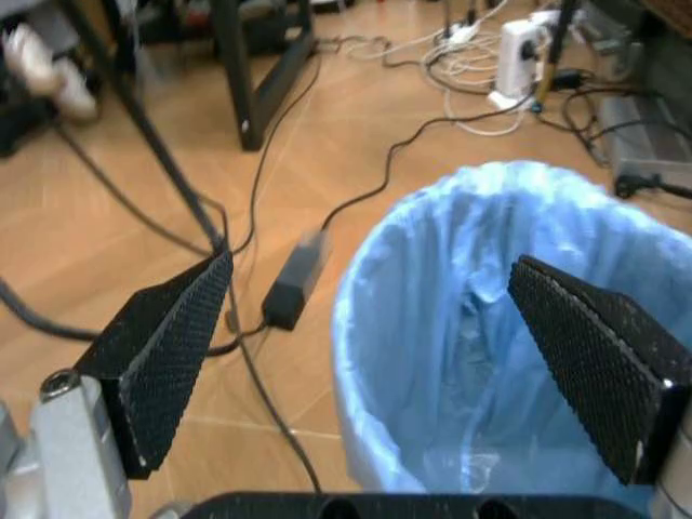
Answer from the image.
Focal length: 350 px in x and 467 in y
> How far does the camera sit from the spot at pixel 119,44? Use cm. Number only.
161.4
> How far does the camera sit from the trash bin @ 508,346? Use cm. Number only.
32.2
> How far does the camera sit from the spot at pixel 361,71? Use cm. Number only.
130.1
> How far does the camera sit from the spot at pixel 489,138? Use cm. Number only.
87.0
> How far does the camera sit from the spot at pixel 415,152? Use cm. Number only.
86.8
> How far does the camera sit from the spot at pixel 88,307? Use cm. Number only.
64.6
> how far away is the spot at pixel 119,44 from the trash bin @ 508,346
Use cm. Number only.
194.4
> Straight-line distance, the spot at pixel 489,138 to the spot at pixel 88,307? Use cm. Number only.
91.8
